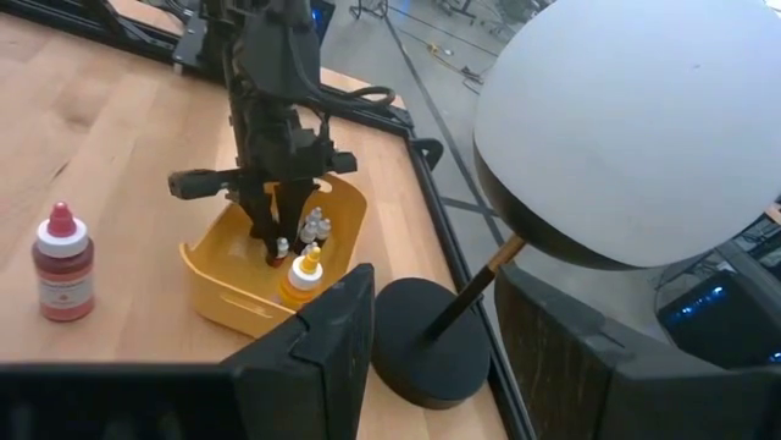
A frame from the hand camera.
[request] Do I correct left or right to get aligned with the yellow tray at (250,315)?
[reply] left
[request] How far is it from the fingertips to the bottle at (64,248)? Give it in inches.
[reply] 11.1 in
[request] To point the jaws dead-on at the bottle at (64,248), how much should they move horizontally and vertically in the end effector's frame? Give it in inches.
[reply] left: 9.2 in, then down: 2.3 in
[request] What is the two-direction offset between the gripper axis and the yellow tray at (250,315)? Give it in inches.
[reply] left: 5.2 in, then down: 5.6 in
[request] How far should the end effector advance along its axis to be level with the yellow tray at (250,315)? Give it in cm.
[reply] 19.5 cm
